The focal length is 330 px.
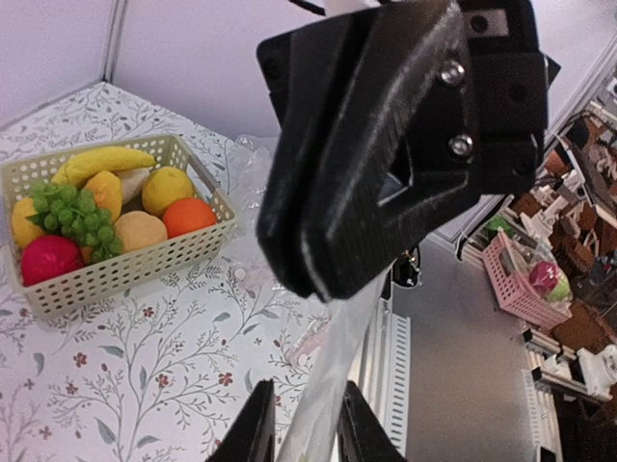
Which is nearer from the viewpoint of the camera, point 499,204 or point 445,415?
point 445,415

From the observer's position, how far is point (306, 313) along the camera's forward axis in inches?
18.20

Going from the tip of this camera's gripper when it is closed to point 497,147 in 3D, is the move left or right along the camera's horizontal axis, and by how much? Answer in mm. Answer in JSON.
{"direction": "right", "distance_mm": 60}

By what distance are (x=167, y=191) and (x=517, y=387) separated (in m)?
0.737

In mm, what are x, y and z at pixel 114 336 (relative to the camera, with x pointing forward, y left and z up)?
(319, 218, -125)

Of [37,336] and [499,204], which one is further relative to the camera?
[499,204]

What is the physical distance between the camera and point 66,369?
264 mm

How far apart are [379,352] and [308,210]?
0.470 metres

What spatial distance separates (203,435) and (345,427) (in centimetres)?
29.4

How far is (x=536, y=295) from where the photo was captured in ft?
2.024

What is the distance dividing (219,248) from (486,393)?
52.7cm

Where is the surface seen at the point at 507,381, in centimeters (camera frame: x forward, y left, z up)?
(52.4, -40.5, -31.0)

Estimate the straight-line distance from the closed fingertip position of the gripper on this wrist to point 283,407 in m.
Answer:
0.302

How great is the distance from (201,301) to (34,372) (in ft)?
0.753

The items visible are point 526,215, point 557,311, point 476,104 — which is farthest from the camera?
point 526,215

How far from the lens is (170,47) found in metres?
0.651

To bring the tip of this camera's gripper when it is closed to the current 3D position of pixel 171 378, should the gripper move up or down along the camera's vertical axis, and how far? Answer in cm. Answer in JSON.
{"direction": "down", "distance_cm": 11.6}

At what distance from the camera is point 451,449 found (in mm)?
380

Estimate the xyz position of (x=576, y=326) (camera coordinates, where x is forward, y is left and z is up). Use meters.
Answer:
(0.874, -0.978, -0.362)

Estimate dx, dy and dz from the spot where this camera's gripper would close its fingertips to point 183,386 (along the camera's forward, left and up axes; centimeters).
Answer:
(22.4, 13.5, -12.5)

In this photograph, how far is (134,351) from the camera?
12.56 inches

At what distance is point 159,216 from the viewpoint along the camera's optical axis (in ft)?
1.409

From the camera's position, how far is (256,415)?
0.072 meters

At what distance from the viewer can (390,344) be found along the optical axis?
1.586ft

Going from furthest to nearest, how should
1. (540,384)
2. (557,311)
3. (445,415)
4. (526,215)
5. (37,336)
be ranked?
(526,215)
(557,311)
(540,384)
(445,415)
(37,336)

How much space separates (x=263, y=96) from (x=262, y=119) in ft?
0.184

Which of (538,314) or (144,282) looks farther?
(538,314)
